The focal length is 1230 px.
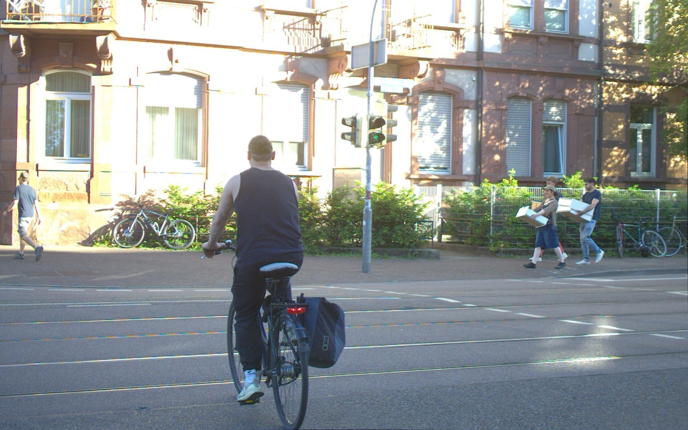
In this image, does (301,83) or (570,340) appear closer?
(570,340)

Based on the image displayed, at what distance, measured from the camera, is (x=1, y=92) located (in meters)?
27.1

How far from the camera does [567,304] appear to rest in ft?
54.8

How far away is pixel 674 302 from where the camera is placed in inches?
691

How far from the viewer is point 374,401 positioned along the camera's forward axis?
8398mm

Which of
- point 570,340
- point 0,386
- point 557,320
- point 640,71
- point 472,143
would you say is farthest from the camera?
point 640,71

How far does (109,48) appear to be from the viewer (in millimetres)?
25398

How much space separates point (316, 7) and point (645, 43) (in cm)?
1022

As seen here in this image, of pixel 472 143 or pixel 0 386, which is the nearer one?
pixel 0 386

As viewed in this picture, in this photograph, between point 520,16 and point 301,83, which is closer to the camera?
point 301,83

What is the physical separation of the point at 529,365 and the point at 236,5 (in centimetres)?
1827

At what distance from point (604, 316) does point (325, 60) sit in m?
14.9

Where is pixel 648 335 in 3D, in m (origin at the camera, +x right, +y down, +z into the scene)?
(3.29, 1.33, 13.16)

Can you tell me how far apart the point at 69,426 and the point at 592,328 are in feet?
25.4

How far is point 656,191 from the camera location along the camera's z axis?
3379 centimetres

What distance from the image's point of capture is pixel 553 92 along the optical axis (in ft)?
104

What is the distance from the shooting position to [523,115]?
31641mm

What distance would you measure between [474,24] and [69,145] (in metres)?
10.6

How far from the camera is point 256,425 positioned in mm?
7531

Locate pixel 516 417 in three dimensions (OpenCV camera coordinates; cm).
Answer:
(114, 134, 802)

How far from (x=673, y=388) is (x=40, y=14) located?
18.9m

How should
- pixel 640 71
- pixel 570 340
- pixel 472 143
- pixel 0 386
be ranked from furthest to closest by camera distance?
pixel 640 71 → pixel 472 143 → pixel 570 340 → pixel 0 386

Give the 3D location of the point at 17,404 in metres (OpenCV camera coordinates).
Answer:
(-2.14, 1.27, 8.11)
